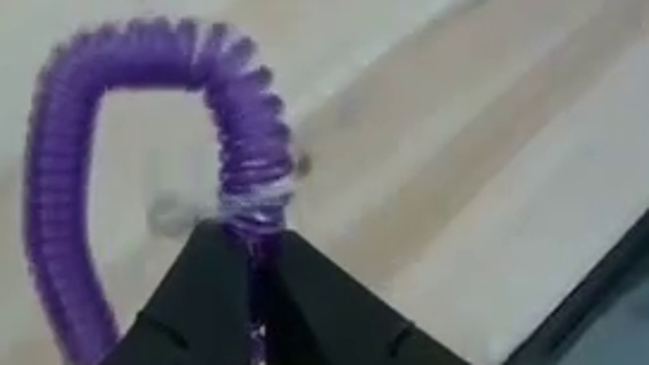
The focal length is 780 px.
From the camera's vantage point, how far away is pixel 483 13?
0.328m

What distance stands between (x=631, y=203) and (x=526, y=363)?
9.5 cm

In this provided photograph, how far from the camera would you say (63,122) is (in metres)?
0.100

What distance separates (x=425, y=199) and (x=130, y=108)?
5.12 inches

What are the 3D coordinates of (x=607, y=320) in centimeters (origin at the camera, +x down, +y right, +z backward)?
(6.3, 12.7, -38.6)

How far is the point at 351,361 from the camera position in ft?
0.235

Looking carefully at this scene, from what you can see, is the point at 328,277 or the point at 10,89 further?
the point at 10,89

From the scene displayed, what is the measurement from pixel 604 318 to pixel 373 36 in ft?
0.596

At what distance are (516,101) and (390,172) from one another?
72 millimetres

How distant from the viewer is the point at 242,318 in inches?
3.05

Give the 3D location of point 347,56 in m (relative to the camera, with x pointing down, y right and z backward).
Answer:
(-0.047, 0.007, -0.292)

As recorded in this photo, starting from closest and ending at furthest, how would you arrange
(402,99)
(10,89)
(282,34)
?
(10,89) → (282,34) → (402,99)

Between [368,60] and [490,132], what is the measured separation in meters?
0.069

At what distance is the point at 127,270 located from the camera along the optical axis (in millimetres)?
250

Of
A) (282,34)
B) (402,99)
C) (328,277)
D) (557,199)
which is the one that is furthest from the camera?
(557,199)

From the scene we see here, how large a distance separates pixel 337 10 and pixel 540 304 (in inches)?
6.43

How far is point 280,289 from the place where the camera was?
3.47 inches

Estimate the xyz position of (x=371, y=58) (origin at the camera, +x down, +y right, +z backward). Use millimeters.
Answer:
(-47, 16, -299)

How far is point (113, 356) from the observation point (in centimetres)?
6.7

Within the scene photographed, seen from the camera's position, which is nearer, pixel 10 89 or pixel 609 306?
pixel 10 89

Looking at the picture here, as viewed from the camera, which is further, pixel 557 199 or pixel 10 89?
pixel 557 199

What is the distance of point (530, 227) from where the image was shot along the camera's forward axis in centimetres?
35.5

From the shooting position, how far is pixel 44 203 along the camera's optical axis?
4.17 inches
